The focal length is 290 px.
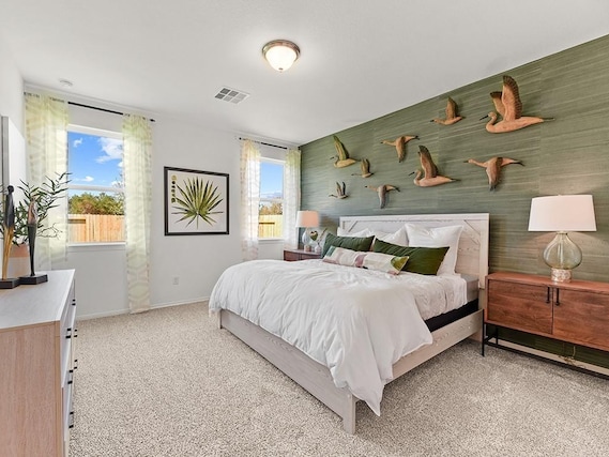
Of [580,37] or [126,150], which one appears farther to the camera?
[126,150]

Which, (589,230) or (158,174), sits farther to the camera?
(158,174)

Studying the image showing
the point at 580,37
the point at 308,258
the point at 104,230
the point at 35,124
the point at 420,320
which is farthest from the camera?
the point at 308,258

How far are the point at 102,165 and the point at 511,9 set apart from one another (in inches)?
173

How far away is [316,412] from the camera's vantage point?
72.7 inches

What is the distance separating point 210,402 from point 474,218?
3004mm

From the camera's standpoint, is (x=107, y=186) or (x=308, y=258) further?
(x=308, y=258)

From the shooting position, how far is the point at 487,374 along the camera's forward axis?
94.6 inches

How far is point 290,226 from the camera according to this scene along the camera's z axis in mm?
5384

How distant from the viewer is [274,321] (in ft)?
7.20

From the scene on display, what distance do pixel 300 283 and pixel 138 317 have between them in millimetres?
2508

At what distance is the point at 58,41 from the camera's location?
7.51 feet

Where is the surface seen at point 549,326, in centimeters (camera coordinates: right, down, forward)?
(192, 78, 236)

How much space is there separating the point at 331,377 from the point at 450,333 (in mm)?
1338

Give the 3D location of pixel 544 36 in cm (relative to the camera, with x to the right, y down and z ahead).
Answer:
(194, -155, 243)

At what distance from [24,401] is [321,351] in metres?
1.37

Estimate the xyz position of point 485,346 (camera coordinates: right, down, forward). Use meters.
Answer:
(1.77, 1.16, 2.91)

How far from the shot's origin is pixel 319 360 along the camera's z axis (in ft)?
5.89

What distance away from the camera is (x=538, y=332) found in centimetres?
241

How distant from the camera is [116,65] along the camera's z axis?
8.79 feet

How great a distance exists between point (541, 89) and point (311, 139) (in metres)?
3.18

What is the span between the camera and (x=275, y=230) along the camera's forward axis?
17.4 feet

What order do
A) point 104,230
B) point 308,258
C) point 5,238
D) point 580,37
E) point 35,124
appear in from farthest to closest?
point 308,258 > point 104,230 > point 35,124 > point 580,37 > point 5,238
